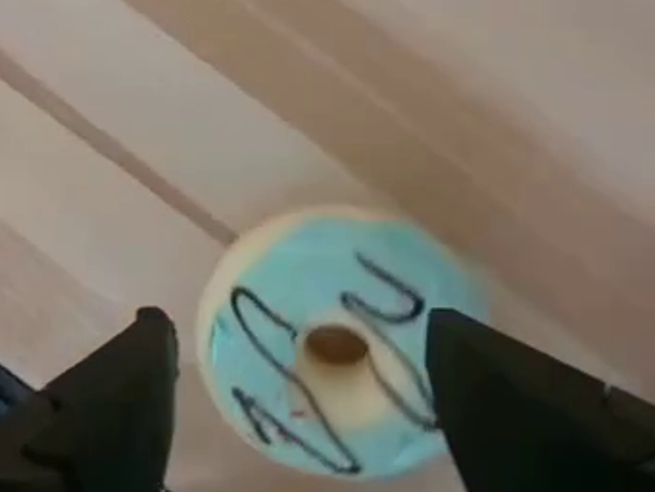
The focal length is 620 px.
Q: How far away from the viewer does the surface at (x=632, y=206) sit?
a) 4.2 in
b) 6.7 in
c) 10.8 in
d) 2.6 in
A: b)
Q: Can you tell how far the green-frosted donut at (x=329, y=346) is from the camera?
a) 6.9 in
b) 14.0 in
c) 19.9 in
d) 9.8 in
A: a)
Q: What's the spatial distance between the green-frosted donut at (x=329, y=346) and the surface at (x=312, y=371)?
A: 0.3 in
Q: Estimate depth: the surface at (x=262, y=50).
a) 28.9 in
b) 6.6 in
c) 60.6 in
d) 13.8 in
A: b)
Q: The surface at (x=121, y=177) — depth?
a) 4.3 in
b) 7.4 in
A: b)
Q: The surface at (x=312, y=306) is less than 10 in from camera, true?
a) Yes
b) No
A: a)
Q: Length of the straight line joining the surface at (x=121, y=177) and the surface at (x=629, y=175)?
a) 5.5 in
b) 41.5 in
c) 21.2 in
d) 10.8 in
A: a)
